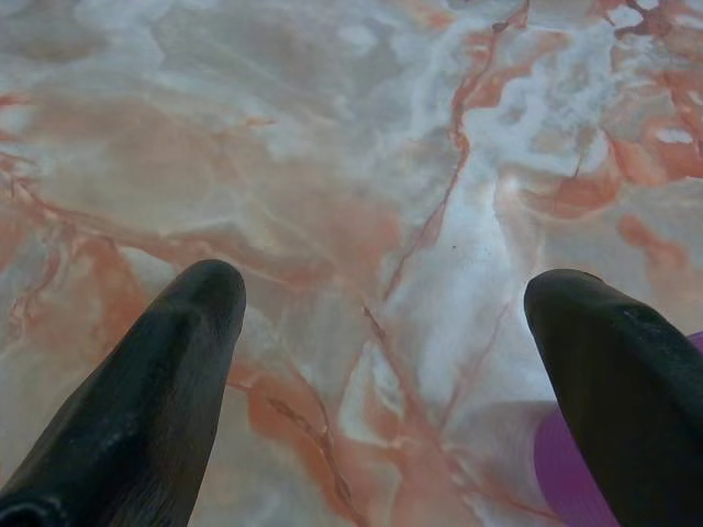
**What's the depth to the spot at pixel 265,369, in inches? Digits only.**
7.7

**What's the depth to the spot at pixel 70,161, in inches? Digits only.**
9.2

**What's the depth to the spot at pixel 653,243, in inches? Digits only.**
9.6

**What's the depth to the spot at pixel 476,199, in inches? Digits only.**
9.7

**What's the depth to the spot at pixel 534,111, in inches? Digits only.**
11.0

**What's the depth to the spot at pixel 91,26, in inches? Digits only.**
10.9

